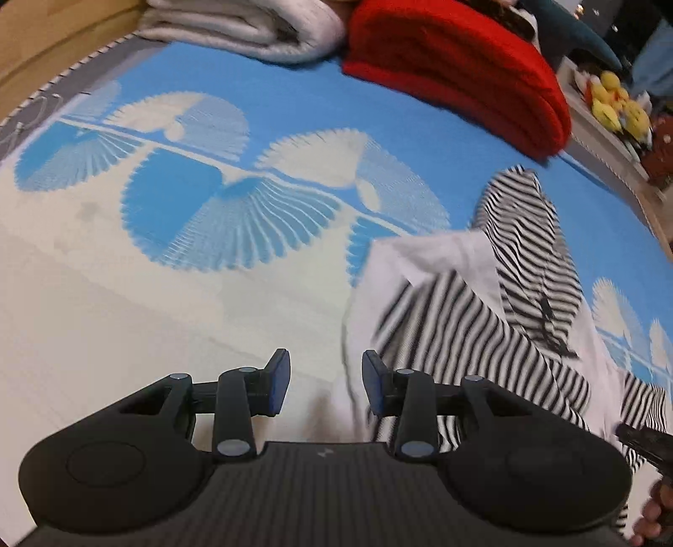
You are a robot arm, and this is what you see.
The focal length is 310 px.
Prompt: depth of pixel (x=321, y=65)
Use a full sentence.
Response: The estimated depth of pixel (x=321, y=65) from the camera is 58.5 cm.

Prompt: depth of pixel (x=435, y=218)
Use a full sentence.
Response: The estimated depth of pixel (x=435, y=218) from the camera is 40.9 cm.

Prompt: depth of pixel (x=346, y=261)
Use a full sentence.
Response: The estimated depth of pixel (x=346, y=261) from the camera is 33.8 cm.

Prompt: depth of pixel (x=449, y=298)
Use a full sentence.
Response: The estimated depth of pixel (x=449, y=298) from the camera is 32.2 cm.

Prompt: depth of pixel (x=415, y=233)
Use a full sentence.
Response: The estimated depth of pixel (x=415, y=233) from the camera is 38.5 cm.

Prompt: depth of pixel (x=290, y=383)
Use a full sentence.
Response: The estimated depth of pixel (x=290, y=383) from the camera is 26.3 cm.

